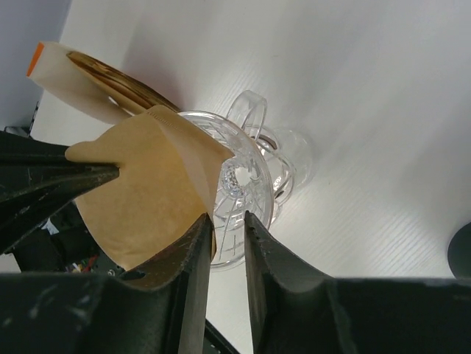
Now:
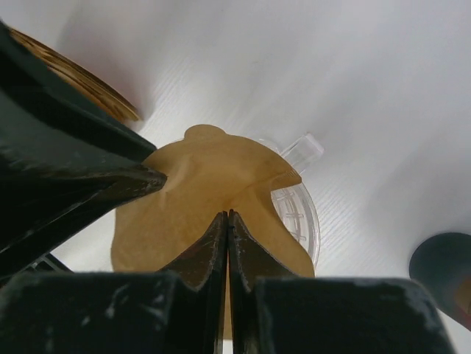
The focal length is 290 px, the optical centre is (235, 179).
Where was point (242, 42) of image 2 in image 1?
[263, 40]
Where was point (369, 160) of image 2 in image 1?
[394, 139]
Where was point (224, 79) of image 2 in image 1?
[249, 75]
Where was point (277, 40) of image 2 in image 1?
[293, 34]
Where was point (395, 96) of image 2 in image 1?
[418, 70]
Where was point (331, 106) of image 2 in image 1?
[350, 88]
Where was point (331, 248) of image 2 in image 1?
[359, 231]
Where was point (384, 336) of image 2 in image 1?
on the gripper
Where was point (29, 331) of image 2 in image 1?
on the gripper
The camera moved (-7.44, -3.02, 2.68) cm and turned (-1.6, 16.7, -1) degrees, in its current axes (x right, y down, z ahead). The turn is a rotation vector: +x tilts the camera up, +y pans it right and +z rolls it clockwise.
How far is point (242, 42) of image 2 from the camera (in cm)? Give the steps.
Match in image 1: (263, 40)
Lens distortion: small
With the camera's turn undone = (263, 40) rotated by (1.6, -16.7, 1) degrees = (180, 28)
Parallax in x = 180 - 242 = -62 px
Pixels from centre = 180 - 235 = -55 px
Depth = (focal length * move right - pixels from centre * move ahead) / parallax = (290 * (-7.44) - (-55) * 2.68) / (-62) = (-2157.6 - (-147.4)) / (-62) = -2010.2 / (-62) = 32.4 cm
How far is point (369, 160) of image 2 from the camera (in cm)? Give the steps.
Match in image 1: (394, 139)
Lens distortion: small
With the camera's turn undone = (394, 139) rotated by (1.6, -16.7, 1) degrees = (298, 137)
Parallax in x = 298 - 369 = -71 px
Pixels from centre = 298 - 235 = 63 px
Depth = (focal length * move right - pixels from centre * move ahead) / parallax = (290 * (-7.44) - 63 * 2.68) / (-71) = (-2157.6 - 168.84) / (-71) = -2326.44 / (-71) = 32.8 cm
